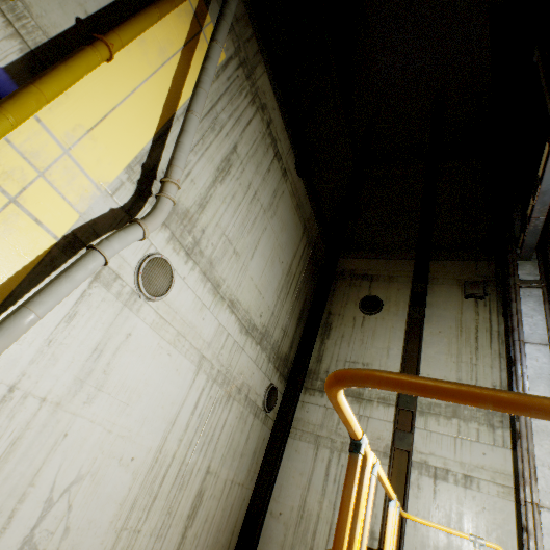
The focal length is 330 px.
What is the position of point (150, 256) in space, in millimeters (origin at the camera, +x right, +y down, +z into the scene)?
(-2053, -307, 5500)

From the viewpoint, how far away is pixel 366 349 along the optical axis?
10.7 meters

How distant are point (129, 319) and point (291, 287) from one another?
6.19 m

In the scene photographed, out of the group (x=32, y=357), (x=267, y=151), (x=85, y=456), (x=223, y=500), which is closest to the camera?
(x=32, y=357)

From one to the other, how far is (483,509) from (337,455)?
3459 mm

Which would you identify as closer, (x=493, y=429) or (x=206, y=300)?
(x=206, y=300)

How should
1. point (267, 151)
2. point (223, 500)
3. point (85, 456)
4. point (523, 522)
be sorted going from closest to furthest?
1. point (85, 456)
2. point (523, 522)
3. point (223, 500)
4. point (267, 151)

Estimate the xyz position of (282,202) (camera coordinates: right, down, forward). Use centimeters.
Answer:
(22, -216, 992)

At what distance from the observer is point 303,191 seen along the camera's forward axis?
1129cm

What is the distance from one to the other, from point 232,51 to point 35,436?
7.95 meters

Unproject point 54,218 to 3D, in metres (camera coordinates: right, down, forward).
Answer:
(-2.78, -0.71, 4.24)

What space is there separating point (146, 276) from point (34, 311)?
2.01 meters

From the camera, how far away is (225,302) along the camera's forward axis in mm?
7553

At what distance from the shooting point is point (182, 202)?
6234 millimetres

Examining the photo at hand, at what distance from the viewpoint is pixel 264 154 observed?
888 cm

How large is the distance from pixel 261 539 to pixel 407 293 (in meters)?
8.50

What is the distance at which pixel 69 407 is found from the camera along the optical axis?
4.47 m

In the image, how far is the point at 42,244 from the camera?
4117 millimetres

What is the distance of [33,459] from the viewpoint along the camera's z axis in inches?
161

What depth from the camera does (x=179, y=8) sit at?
19.7 feet

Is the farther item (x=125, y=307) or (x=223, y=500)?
(x=223, y=500)

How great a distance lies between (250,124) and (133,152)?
378 cm

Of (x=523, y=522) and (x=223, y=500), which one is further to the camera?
(x=223, y=500)
